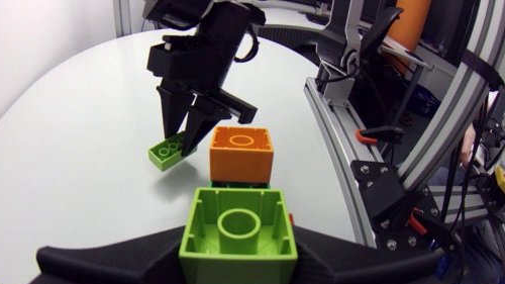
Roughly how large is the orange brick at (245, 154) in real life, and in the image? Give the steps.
Actual size ≈ 3.1 cm
Edges: (210, 153), (271, 155)
Apparent size = √((271 - 210)² + (155 - 153)²) = 61 px
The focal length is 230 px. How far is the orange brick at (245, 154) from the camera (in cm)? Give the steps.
Distance = focal length · actual size / apparent size = 230 · 3.1 / 61 = 11.7 cm
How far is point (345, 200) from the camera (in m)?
0.31
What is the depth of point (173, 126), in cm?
30.3
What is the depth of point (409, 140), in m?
1.60
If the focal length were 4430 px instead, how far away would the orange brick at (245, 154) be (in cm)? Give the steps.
Distance = focal length · actual size / apparent size = 4430 · 3.1 / 61 = 225.1 cm
